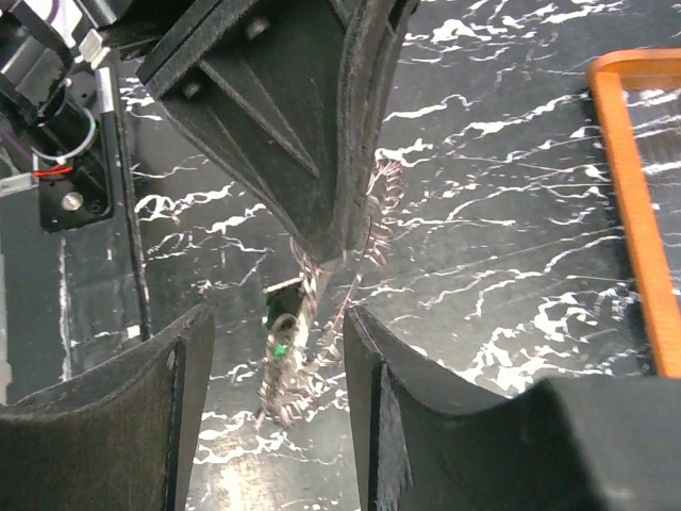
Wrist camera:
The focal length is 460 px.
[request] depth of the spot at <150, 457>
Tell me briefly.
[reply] Somewhere near 3 inches.
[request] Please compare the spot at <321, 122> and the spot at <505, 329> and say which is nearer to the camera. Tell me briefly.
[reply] The spot at <321, 122> is nearer the lens.
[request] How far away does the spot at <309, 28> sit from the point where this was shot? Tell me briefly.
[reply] Approximately 5 inches.
